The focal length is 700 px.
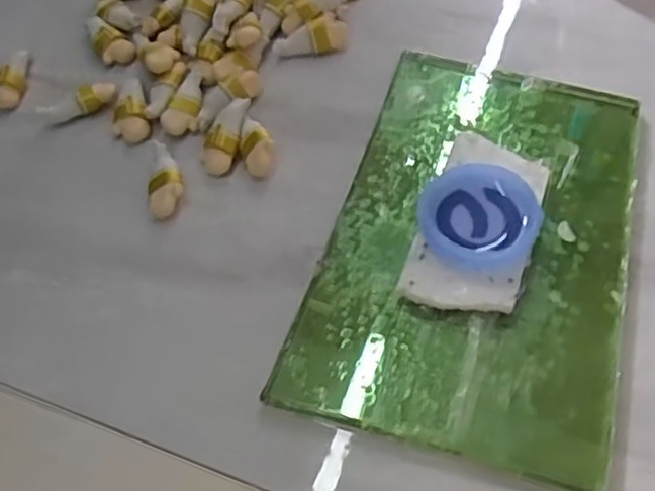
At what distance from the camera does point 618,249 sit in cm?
15.8

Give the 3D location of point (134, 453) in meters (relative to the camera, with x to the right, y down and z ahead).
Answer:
(-0.040, 0.043, 0.146)

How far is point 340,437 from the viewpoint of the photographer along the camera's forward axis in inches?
5.66

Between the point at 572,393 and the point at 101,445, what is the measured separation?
0.098 metres

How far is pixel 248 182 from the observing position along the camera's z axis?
18.0 cm

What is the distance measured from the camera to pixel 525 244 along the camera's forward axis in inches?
6.12

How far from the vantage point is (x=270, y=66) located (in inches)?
7.92

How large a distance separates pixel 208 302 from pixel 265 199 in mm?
31

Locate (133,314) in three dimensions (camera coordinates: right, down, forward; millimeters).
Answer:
(-45, 16, 162)

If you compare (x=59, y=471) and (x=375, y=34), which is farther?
(x=375, y=34)

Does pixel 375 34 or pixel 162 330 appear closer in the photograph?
pixel 162 330

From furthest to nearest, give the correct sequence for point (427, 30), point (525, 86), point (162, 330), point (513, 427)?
1. point (427, 30)
2. point (525, 86)
3. point (162, 330)
4. point (513, 427)

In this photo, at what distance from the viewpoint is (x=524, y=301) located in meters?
0.152

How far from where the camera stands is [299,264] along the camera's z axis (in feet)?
0.547

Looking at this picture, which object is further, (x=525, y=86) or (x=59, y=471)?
(x=525, y=86)

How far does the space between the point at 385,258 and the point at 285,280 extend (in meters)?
0.024

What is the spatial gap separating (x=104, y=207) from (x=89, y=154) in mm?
19

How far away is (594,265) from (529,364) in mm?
29

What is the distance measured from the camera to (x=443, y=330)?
15.0 centimetres

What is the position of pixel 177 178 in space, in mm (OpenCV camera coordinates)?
(-37, -17, 174)

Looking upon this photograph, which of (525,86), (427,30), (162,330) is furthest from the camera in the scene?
(427,30)

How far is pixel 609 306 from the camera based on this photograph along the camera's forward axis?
15.0 centimetres

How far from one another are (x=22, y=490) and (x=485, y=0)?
0.180m
